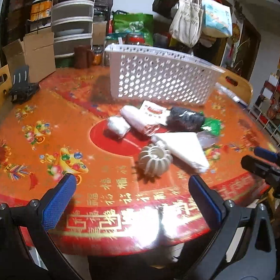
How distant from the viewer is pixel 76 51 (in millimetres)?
447

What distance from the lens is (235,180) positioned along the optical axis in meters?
0.18

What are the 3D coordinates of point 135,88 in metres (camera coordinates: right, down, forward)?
(-0.009, -0.113, 0.281)

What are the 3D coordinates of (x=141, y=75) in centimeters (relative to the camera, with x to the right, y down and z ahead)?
(0.5, -13.5, 25.3)

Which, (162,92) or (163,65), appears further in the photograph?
(162,92)

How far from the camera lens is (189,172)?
189mm

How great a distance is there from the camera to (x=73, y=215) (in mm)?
122

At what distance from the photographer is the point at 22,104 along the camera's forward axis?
0.856 ft

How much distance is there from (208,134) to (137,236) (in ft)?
0.69

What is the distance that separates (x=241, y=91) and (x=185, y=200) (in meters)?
0.84

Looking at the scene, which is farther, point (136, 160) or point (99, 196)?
point (136, 160)

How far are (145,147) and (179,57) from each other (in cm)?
41.0

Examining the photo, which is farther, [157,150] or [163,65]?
[163,65]

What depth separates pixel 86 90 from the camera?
0.34 meters

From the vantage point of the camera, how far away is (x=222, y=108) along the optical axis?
382mm

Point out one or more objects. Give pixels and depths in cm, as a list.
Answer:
- white ribbed ball [155,160]: 15.4 cm
- folded white cloth [185,148]: 19.0 cm

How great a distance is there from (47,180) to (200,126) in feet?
0.91

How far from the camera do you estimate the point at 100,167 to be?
0.578 feet
